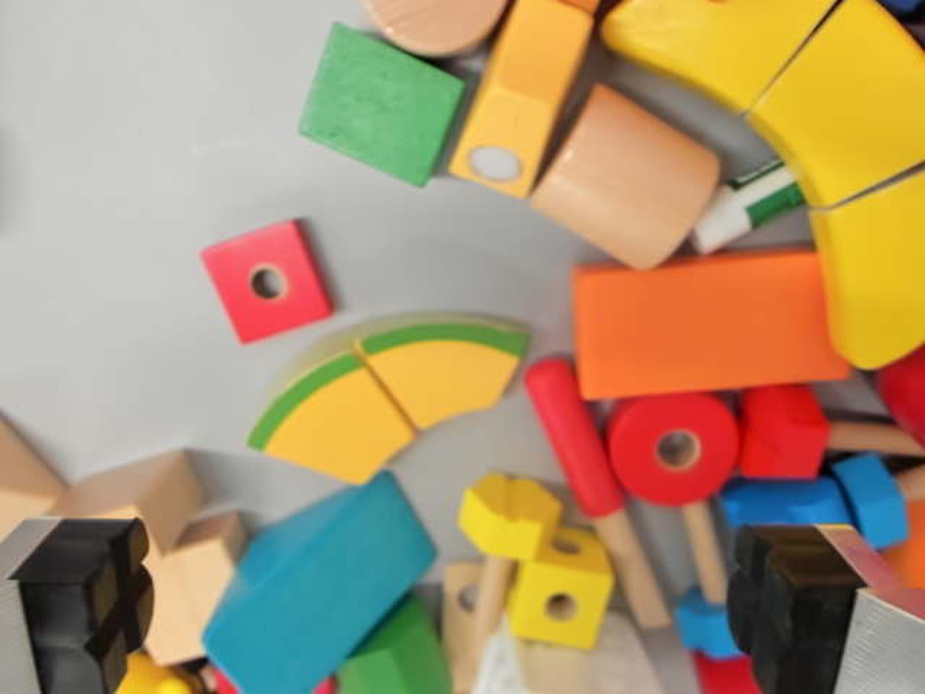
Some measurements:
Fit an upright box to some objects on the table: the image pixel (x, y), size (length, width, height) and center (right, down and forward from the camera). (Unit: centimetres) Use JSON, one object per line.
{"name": "red square block", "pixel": [785, 431], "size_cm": [3.2, 2.1, 3.3], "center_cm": [10.7, 2.7, 26.2]}
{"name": "orange wooden block", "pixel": [162, 490], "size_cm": [4.3, 1.9, 4.3], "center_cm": [-11.4, 4.9, 26.4]}
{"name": "yellow curved block", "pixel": [435, 373], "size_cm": [5.3, 3.5, 2.0], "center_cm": [-0.4, 0.6, 26.3]}
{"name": "yellow curved block", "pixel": [502, 515], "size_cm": [3.3, 1.8, 3.2], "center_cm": [1.6, 5.8, 27.3]}
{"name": "wooden cylinder", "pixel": [710, 566], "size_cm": [3.7, 1.0, 1.9], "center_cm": [8.9, 7.4, 28.4]}

